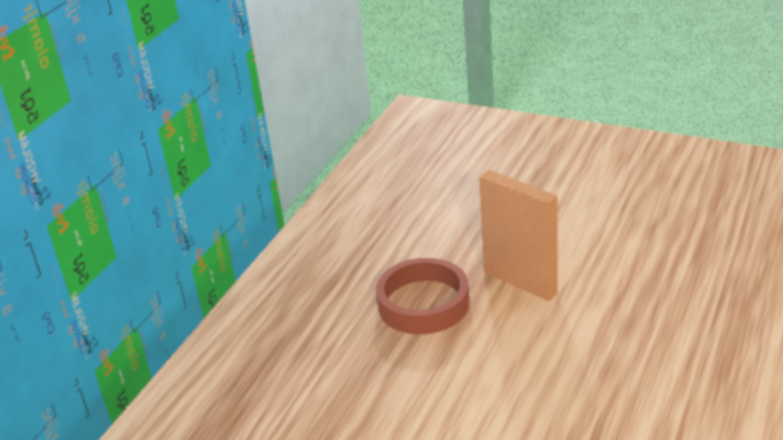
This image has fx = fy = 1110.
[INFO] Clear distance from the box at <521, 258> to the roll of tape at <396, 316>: 31mm
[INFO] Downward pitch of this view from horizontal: 35 degrees
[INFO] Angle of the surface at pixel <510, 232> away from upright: 0 degrees
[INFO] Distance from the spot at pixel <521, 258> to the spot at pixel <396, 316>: 137mm
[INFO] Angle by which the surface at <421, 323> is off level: 89 degrees
